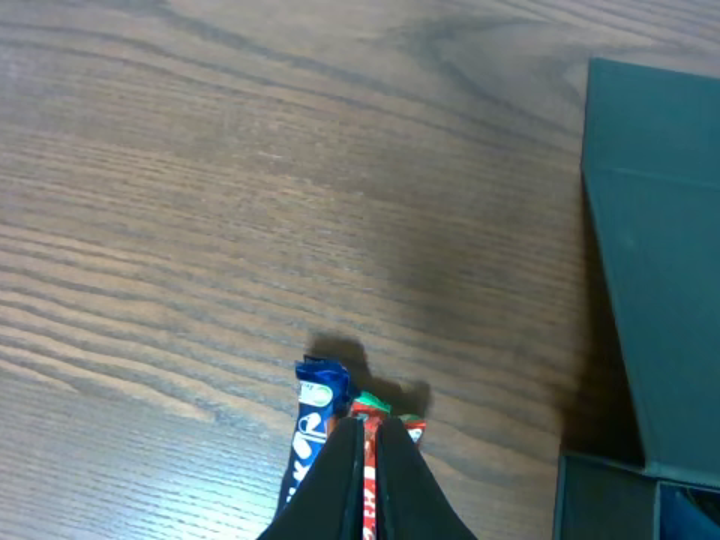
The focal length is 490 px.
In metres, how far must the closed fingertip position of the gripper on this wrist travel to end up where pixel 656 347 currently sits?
0.176

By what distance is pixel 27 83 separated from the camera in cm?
30.5

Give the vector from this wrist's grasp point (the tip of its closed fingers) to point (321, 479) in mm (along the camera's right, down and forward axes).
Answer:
(-6, -5, -27)

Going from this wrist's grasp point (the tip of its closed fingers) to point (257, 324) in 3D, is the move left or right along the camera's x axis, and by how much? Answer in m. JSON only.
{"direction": "left", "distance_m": 0.057}

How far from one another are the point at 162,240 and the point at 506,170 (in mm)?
207

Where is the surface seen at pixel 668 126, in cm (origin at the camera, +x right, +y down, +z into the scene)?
(19.4, -9.0, 30.1)

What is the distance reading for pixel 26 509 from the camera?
0.247 meters

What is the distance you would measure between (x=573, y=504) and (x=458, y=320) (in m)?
0.107

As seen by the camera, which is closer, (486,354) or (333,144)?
(486,354)

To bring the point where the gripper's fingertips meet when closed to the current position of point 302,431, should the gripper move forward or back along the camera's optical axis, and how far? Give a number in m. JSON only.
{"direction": "forward", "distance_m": 0.136}

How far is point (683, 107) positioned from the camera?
12.00 inches

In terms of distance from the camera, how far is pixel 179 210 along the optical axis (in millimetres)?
286

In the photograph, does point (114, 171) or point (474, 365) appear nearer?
point (474, 365)

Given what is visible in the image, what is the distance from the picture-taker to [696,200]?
283 millimetres

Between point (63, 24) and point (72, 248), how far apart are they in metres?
0.153

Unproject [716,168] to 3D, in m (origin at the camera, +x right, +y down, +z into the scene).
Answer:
(0.220, -0.062, 0.295)

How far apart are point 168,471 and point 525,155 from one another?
0.886ft

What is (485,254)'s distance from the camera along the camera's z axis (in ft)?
0.924

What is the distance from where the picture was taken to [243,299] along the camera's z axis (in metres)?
0.274

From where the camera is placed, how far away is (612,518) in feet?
0.659

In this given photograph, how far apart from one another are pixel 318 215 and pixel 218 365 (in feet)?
0.332

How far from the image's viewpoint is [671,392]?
199 mm

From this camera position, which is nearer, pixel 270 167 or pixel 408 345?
pixel 408 345

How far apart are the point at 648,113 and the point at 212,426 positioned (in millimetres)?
321

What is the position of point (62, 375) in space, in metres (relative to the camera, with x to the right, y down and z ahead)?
(-0.161, 0.057, 0.263)
